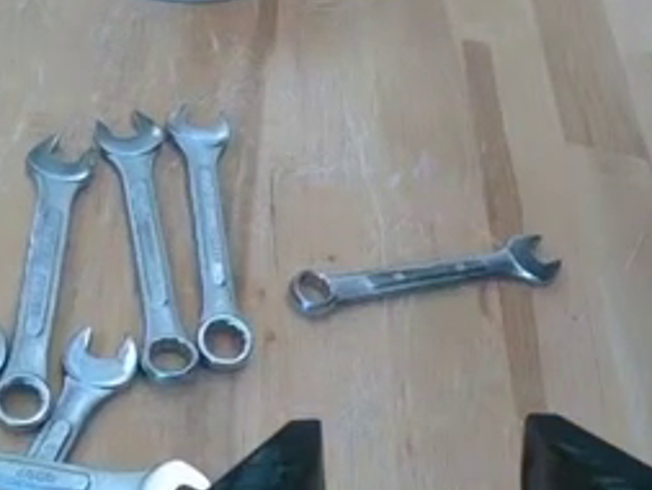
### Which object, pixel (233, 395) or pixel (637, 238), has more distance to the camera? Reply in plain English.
Between pixel (233, 395) and pixel (637, 238), the more distant from the lens is pixel (637, 238).

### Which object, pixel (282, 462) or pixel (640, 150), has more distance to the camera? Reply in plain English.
Between pixel (282, 462) and pixel (640, 150), the more distant from the lens is pixel (640, 150).

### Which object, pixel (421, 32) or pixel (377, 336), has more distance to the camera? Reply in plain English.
Between pixel (421, 32) and pixel (377, 336), the more distant from the lens is pixel (421, 32).

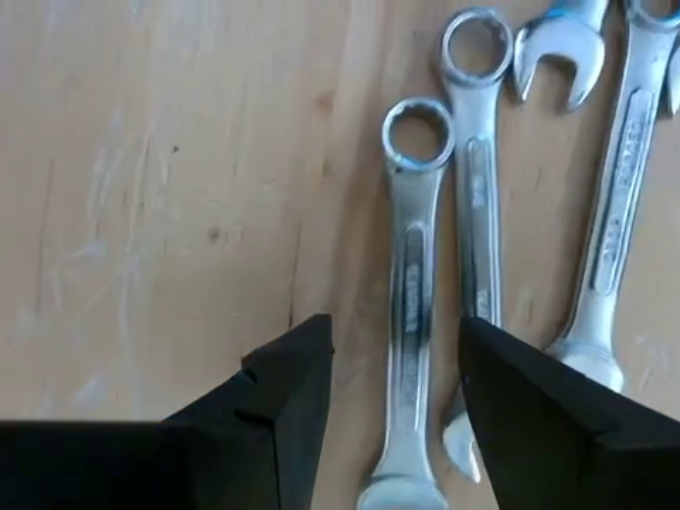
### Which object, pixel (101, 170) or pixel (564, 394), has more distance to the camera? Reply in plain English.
Between pixel (101, 170) and pixel (564, 394), the more distant from the lens is pixel (101, 170).

